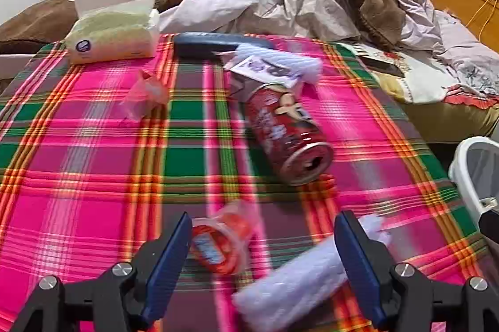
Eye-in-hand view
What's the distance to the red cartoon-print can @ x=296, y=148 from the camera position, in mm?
199 millimetres

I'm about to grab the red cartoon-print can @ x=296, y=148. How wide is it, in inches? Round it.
2 inches

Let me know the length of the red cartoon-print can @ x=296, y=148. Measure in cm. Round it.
10 centimetres

